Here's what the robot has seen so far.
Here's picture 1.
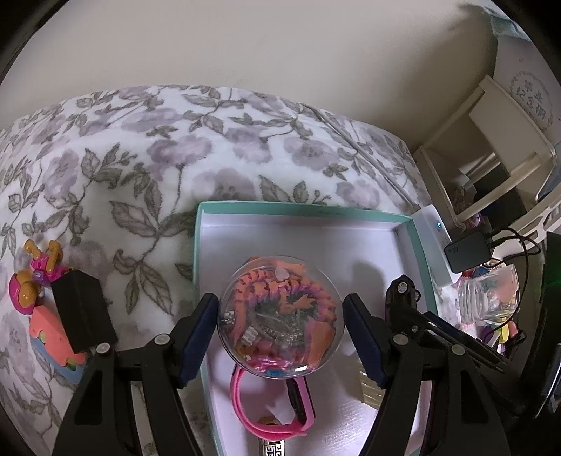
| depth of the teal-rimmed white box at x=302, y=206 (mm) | 176 |
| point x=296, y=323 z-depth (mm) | 102 |
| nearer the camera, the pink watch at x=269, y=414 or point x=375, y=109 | pink watch at x=269, y=414 |
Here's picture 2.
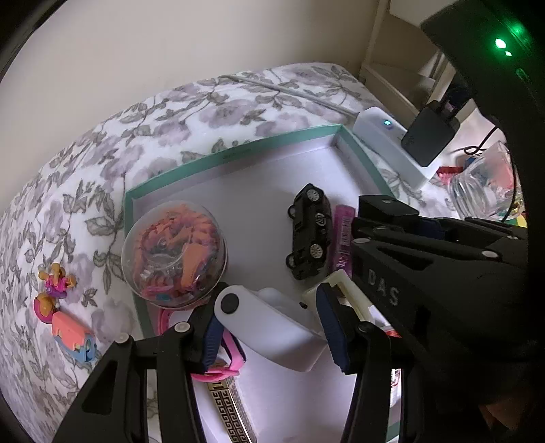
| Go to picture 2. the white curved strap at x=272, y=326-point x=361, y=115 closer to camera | white curved strap at x=272, y=326 |
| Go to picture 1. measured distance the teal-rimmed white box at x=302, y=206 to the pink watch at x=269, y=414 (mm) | 170 |
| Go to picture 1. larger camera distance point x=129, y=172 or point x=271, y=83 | point x=271, y=83 |
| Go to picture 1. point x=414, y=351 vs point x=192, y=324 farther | point x=192, y=324 |
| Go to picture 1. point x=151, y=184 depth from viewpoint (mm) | 169 |
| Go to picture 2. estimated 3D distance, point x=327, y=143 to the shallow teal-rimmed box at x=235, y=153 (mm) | 103 |
